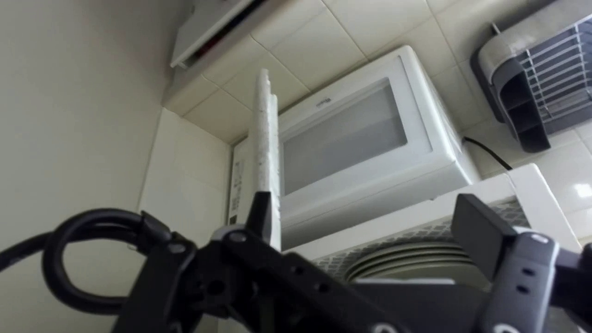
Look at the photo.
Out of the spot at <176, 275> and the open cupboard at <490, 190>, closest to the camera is the spot at <176, 275>.
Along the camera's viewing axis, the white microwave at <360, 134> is 68 cm out.
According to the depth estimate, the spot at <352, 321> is 7 cm from the camera.
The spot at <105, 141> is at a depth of 68 cm.
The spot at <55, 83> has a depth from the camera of 64 cm.
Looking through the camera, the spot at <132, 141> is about 72 cm away.
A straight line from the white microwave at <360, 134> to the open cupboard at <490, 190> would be 26 cm long.
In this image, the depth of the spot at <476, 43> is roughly 73 cm.
